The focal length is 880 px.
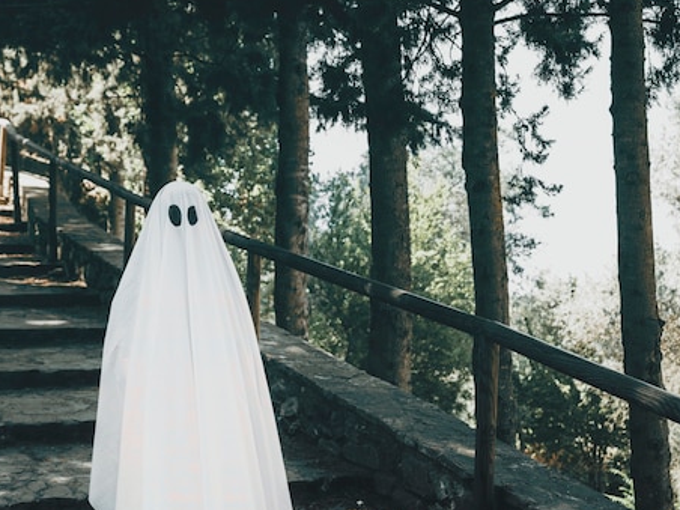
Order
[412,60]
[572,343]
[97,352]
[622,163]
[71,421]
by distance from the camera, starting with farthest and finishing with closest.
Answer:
1. [572,343]
2. [412,60]
3. [622,163]
4. [97,352]
5. [71,421]

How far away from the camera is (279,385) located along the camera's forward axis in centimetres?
520

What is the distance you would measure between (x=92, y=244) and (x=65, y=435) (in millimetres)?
3517

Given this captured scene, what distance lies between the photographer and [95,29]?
35.6 feet

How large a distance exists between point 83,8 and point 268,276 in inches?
1314

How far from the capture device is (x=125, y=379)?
303cm

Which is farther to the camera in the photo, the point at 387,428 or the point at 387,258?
the point at 387,258

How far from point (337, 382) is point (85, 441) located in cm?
144

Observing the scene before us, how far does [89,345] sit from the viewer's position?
6.50 metres

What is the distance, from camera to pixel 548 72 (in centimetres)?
1088

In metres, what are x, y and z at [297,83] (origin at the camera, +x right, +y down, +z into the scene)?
(-0.51, -2.05, 10.57)

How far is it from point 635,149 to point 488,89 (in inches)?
66.6

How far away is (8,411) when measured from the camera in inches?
195

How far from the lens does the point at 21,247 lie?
8.86 metres

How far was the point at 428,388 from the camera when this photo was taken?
92.1 ft

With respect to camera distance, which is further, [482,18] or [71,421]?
[482,18]

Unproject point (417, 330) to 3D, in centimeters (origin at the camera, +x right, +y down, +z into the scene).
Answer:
(245, 238, 2790)

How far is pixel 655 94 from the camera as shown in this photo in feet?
33.7

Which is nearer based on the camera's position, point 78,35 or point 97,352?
point 97,352

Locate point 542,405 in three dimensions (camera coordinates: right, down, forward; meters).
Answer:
(6.39, 4.76, 27.90)

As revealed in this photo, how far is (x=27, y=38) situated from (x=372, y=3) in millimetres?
5694

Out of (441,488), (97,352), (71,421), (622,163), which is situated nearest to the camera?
(441,488)

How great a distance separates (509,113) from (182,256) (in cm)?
918
